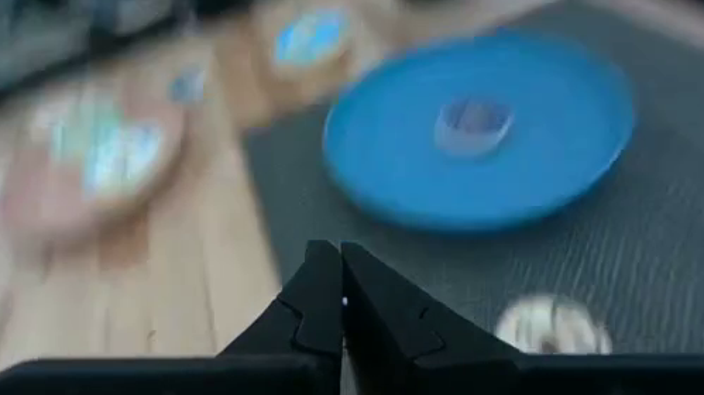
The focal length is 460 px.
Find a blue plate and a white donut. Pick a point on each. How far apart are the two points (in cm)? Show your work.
Blue plate: pixel (445, 177), depth ~ 31.5 cm
White donut: pixel (549, 326), depth ~ 23.2 cm
Offset in the image plane ~ 8.2 cm
Depth offset = 31.5 - 23.2 = 8.3 cm
Total distance = sqrt(offset in the image plane**2 + depth offset**2) = sqrt(8.2**2 + 8.3**2) = 11.7 cm
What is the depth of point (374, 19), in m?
0.518
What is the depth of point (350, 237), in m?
0.311
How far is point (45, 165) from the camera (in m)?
0.471
